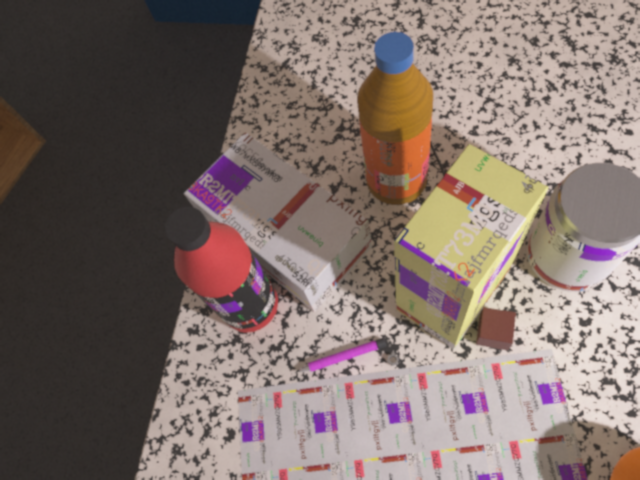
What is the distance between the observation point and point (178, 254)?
0.445 metres

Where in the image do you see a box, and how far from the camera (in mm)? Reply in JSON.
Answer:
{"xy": [283, 219], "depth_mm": 551}

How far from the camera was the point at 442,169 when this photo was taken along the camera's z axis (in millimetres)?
620

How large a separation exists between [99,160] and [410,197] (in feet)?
4.948

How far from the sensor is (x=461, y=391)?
531 millimetres

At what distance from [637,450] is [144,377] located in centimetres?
133.4

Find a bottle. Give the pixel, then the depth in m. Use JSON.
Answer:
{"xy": [221, 270], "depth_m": 0.449}

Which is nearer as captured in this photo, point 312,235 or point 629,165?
point 312,235

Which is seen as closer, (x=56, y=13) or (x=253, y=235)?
(x=253, y=235)

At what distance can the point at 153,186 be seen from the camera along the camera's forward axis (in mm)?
1798

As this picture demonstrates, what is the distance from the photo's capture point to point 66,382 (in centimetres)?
158.3

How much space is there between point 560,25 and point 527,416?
44.9 cm

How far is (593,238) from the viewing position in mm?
451

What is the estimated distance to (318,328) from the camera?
22.53 inches

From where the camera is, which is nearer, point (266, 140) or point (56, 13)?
point (266, 140)

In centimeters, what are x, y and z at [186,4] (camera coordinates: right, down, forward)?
(-45.2, -79.7, 196.5)

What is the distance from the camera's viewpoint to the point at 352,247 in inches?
21.66

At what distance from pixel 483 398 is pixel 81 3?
218.9cm

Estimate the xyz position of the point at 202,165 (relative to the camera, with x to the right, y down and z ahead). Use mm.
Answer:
(-365, -232, 1805)
